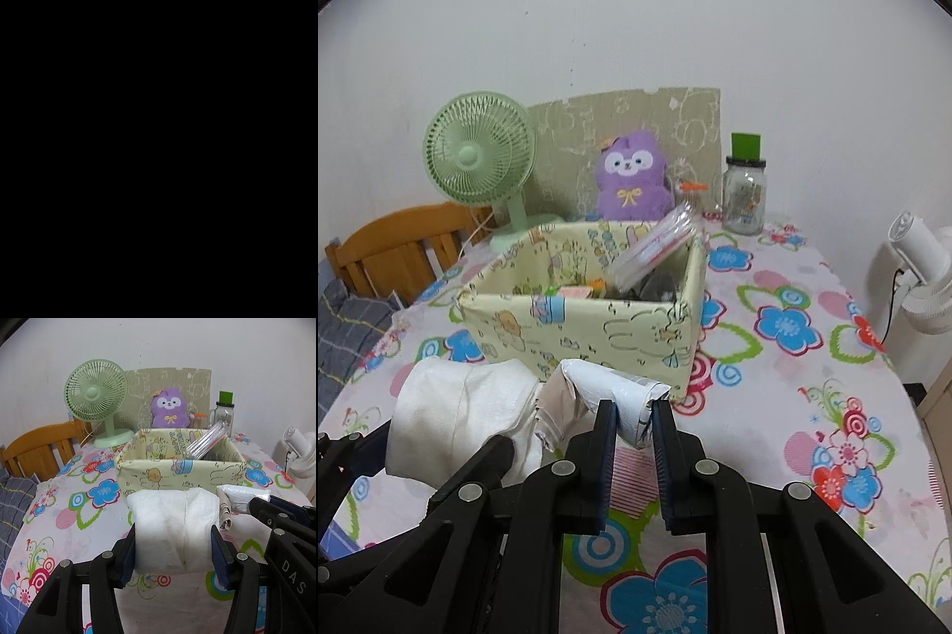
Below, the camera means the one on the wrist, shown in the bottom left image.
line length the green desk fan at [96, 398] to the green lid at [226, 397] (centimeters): 43.4
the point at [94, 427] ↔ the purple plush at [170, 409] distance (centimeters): 37.9
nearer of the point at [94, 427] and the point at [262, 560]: point at [262, 560]
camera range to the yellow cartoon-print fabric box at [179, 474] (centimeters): 20.4
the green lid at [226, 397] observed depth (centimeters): 45.0
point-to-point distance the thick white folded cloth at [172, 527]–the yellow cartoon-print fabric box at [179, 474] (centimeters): 11.2
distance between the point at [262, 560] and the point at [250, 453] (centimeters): 37.3
